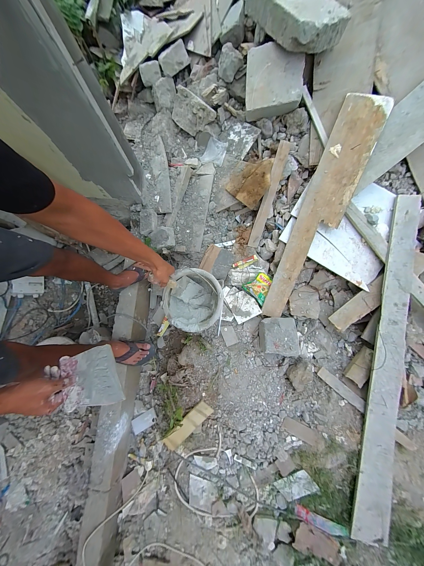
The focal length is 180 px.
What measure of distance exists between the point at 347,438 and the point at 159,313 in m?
1.072

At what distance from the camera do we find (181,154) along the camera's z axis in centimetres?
99.8

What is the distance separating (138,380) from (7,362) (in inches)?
28.45

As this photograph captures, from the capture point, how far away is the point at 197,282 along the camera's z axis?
848mm

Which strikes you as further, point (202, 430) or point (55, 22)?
point (202, 430)

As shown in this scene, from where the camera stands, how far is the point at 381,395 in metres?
0.773

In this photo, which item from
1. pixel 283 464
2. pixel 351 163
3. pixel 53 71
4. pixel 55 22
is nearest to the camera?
pixel 55 22

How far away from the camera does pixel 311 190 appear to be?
2.614 feet

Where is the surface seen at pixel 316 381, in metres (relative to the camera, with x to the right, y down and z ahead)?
(0.493, 0.461, 0.862)

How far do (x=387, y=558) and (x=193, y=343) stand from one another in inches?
51.49

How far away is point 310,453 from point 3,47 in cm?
166.9

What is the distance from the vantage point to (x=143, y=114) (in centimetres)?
107.4

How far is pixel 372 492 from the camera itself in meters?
0.772

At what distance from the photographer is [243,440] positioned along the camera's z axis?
0.844 metres

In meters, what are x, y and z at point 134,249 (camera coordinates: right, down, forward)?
(-0.192, -0.083, 0.455)

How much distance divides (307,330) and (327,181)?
0.676 meters

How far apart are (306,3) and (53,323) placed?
1.830 m

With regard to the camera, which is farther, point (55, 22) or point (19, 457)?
point (19, 457)

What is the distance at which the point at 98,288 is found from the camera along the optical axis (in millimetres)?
1196

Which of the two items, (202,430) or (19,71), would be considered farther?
(202,430)

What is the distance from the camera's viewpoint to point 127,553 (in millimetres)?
835

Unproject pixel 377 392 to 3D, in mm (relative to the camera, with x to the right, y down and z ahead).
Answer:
(702, 461, 774)

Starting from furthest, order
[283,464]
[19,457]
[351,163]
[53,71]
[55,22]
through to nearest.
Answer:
[19,457]
[283,464]
[351,163]
[53,71]
[55,22]
